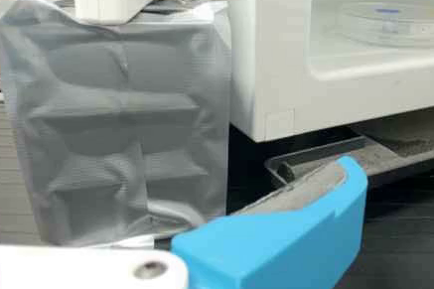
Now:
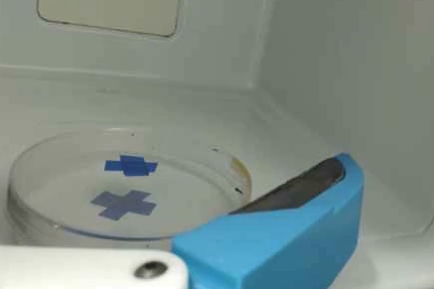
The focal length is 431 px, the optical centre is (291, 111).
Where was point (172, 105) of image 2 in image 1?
[330, 9]
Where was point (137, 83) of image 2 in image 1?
hidden
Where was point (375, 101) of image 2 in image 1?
out of view
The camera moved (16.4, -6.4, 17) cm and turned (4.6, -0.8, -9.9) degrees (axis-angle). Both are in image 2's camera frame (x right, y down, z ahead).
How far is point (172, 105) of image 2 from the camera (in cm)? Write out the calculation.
Match in image 1: (330, 9)
Lens distortion: small
Corrected for the turn = (330, 9) rotated by (-4.6, 0.8, 9.9) degrees = (349, 53)
Disparity in x = 349 − 172 = 177 px
Pixels from centre = 349 − 291 = 58 px
Depth = (focal length × move right − pixels from centre × move ahead) / disparity = (431 × 16.4 − 58 × 17) / 177 = (7068.4 − 986) / 177 = 6082.4 / 177 = 34.4 cm
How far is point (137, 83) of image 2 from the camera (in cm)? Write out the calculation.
Match in image 1: hidden, so can't triangulate
Depth by eye ≈ 36.8 cm
